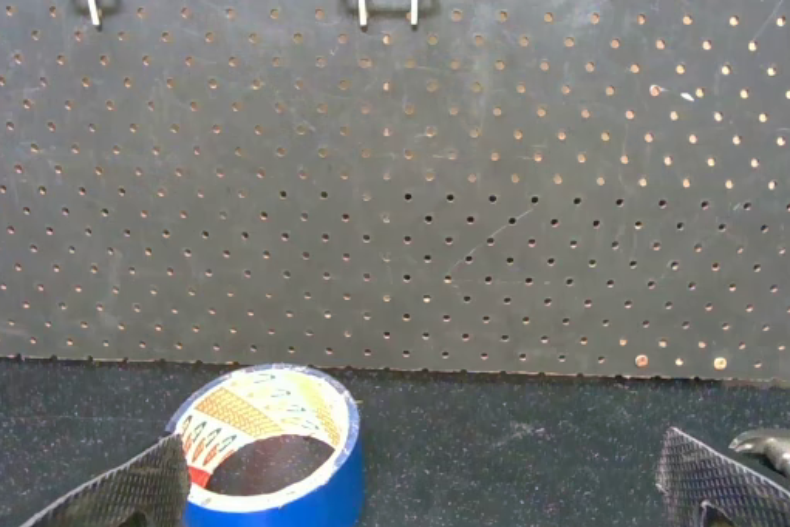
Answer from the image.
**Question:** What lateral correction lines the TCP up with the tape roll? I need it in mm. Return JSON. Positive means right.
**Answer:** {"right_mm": -91}

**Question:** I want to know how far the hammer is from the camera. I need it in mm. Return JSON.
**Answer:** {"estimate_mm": 263}

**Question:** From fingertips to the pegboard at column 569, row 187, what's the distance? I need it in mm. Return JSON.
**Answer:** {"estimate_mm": 233}

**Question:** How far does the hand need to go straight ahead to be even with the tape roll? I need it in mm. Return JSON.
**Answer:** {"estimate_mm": 136}

